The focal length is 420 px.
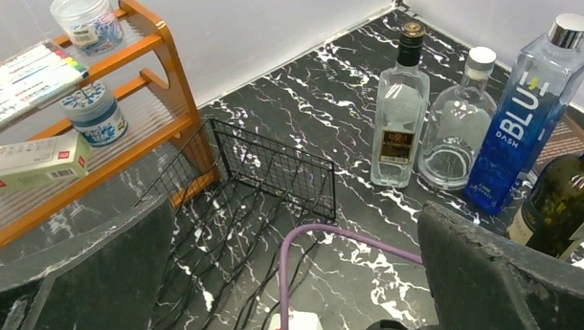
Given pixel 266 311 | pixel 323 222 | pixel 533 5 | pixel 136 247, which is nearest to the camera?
pixel 136 247

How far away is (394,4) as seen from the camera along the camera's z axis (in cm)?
101.7

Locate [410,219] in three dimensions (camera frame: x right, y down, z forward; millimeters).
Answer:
(182, 83, 635)

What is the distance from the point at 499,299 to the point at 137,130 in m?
0.58

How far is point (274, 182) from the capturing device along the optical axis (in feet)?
2.30

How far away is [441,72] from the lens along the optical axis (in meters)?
0.84

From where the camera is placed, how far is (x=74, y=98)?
0.53 metres

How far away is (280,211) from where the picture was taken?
662 mm

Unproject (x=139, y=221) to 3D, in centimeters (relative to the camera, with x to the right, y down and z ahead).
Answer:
(-4.4, 1.6, 12.0)

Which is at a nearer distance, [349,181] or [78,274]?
[78,274]

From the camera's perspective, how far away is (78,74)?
0.42m

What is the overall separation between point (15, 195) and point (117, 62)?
0.774 feet

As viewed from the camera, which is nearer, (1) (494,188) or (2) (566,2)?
(1) (494,188)

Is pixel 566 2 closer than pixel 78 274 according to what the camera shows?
No

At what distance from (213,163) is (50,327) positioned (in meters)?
0.59

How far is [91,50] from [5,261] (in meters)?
0.40

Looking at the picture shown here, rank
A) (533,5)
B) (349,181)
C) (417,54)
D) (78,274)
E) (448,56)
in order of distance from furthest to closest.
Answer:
(448,56)
(533,5)
(349,181)
(417,54)
(78,274)

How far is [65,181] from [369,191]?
439mm

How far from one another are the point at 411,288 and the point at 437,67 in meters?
0.49

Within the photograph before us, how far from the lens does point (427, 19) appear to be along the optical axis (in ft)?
3.19

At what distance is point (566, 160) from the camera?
42.7cm

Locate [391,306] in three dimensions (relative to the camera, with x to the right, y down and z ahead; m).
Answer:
(0.133, 0.189, 0.555)

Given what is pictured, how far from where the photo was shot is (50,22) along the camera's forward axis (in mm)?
612
